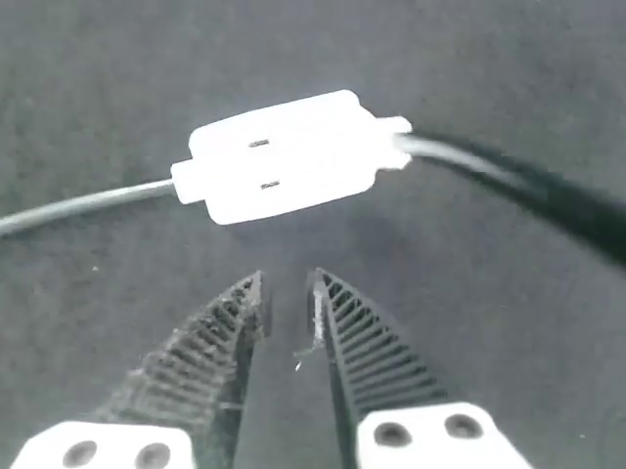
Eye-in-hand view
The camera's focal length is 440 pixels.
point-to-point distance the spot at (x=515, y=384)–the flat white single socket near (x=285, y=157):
4.9 in
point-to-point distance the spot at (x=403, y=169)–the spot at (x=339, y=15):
2.1 in
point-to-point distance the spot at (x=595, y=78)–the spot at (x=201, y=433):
6.7 in
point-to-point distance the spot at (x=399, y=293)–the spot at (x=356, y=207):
1.3 in
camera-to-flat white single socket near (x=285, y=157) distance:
4.7 in
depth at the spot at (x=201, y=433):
3.1 in
